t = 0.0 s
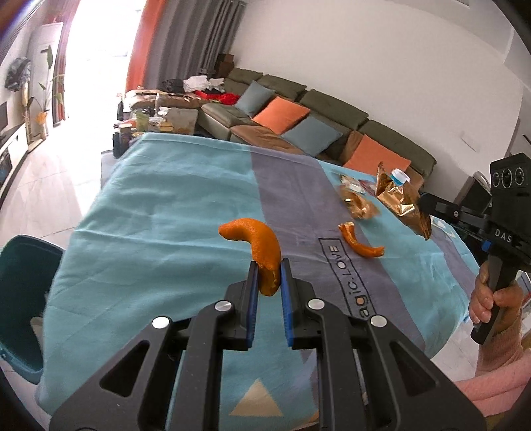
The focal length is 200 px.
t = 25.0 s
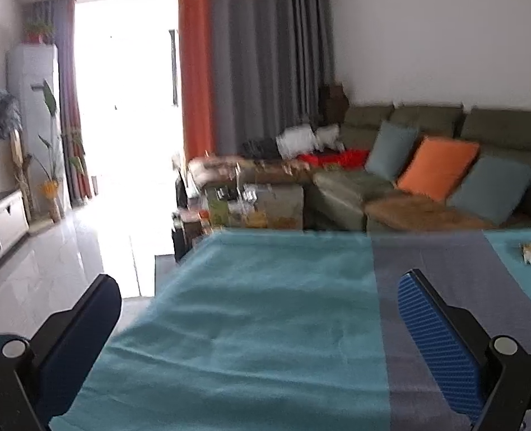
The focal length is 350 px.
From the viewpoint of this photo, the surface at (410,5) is 210 centimeters away.
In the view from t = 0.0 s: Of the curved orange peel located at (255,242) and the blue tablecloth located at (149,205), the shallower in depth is the curved orange peel.
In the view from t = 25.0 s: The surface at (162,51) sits 323 centimeters from the camera.
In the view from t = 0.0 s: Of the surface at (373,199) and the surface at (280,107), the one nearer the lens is the surface at (373,199).
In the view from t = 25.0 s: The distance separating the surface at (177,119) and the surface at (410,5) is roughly 253 centimeters.
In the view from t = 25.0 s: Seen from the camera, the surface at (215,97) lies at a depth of 333 centimeters.
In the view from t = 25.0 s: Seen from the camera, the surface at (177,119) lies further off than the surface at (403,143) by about 147 centimeters.
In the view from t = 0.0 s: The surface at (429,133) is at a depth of 117 centimeters.
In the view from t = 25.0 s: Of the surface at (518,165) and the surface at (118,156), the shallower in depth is the surface at (518,165).
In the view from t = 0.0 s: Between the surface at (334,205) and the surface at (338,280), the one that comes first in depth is the surface at (338,280).
